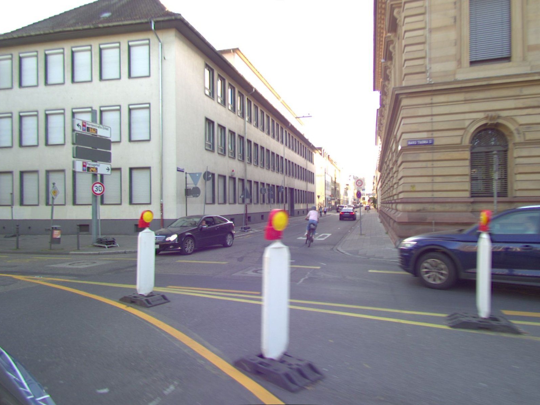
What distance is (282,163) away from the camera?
40524 mm

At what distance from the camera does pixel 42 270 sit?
28.3 ft

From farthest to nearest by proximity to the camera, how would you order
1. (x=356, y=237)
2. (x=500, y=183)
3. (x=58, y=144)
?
(x=58, y=144) → (x=356, y=237) → (x=500, y=183)

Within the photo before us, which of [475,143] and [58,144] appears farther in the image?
[58,144]

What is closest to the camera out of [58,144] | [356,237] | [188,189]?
[356,237]

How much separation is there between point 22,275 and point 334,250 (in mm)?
9202

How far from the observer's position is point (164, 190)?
61.5 ft

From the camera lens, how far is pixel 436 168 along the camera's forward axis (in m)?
11.9

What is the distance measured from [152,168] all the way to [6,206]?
32.5 ft

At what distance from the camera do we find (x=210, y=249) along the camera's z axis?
13093 mm

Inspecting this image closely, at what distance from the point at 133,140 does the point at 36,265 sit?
1113cm

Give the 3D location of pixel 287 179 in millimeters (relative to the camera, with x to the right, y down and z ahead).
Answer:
(2165, -2855, 42500)

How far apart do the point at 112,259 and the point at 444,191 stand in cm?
1134

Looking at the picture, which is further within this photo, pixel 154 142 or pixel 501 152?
pixel 154 142

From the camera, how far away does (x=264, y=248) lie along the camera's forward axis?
12.8 meters

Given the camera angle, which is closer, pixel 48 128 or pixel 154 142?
pixel 154 142

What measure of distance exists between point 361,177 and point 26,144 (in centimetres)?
2009

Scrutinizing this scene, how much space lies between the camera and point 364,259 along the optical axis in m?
10.1

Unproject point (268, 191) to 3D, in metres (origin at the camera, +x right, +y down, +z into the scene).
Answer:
(-0.08, -0.92, 29.82)

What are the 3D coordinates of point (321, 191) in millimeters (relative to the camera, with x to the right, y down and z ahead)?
(11666, -2403, 74998)

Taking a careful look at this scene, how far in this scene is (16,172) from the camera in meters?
20.9

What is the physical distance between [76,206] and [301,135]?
112 ft

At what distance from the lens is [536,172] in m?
10.9
